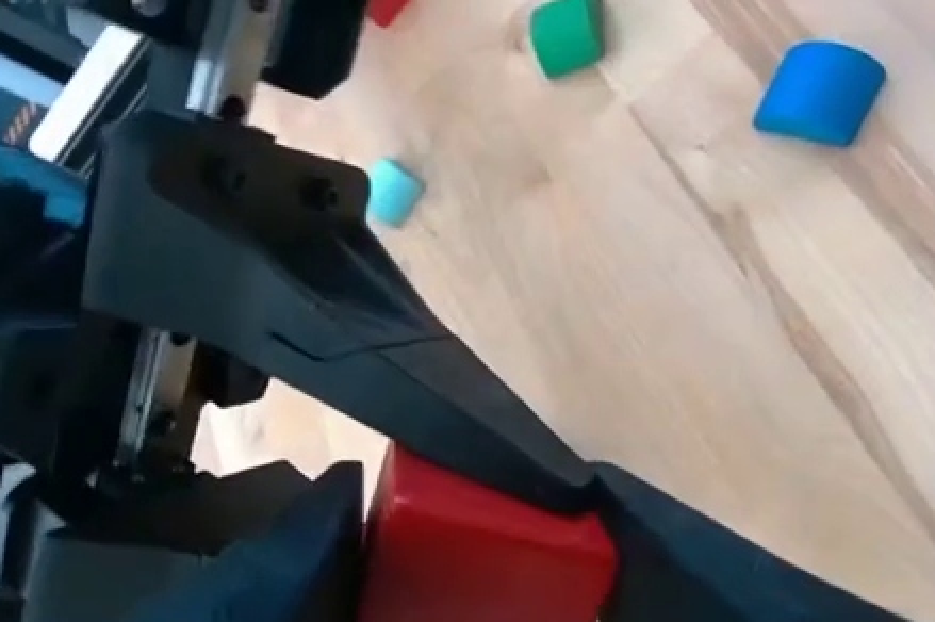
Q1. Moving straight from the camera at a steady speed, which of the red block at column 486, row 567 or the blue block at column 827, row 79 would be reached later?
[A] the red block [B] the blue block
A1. B

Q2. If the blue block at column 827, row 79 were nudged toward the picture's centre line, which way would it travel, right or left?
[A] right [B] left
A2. B

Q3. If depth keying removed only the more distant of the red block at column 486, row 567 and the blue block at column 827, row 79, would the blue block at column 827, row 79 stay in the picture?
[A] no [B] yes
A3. A

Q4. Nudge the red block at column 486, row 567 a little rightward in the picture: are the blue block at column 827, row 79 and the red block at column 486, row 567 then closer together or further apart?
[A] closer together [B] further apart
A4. A

